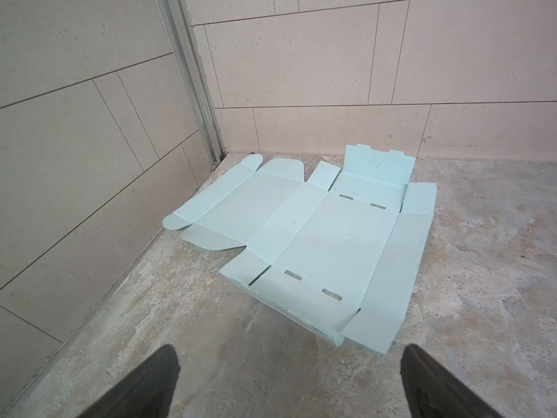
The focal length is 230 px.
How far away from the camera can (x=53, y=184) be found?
27.2 centimetres

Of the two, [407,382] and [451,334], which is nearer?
[407,382]

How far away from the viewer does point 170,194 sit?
0.429 metres

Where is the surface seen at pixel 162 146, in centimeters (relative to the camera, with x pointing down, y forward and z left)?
(-9.8, 41.2, 19.5)

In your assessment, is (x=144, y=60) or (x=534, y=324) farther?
(x=144, y=60)

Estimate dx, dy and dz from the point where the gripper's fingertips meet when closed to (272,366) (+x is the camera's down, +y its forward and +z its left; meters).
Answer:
(0.066, 0.096, 0.008)

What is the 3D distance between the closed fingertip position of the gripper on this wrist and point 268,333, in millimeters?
128

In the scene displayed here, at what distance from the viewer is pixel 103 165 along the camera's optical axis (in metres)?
0.322

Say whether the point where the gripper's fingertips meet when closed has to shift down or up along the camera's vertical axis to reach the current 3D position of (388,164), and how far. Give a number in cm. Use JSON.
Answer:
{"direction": "up", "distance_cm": 11.3}

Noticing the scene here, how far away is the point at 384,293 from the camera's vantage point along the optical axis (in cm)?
21.1

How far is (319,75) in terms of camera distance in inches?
15.72

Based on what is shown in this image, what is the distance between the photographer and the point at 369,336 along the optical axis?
17.1 cm

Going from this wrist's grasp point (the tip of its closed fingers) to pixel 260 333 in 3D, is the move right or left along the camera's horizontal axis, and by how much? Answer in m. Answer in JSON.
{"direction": "left", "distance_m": 0.019}

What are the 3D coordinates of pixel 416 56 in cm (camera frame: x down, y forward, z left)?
(-20.8, 34.7, -20.5)

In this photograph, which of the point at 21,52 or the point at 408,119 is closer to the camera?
the point at 21,52

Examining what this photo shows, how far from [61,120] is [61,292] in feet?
0.600

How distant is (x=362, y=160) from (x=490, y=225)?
0.565ft

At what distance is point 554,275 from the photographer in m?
0.210

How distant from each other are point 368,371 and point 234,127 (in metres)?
0.456

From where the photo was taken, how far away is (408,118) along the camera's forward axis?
39.4cm

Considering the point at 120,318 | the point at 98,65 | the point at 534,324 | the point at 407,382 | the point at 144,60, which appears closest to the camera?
the point at 407,382

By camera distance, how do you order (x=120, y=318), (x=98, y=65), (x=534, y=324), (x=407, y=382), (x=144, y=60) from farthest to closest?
(x=144, y=60)
(x=98, y=65)
(x=120, y=318)
(x=534, y=324)
(x=407, y=382)

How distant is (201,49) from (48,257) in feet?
1.218

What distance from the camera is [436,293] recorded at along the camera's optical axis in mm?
213

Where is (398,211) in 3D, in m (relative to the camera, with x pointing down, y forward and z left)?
(0.004, 0.295, -0.156)

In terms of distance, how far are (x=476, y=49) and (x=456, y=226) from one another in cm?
24.0

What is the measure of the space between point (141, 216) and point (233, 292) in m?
0.223
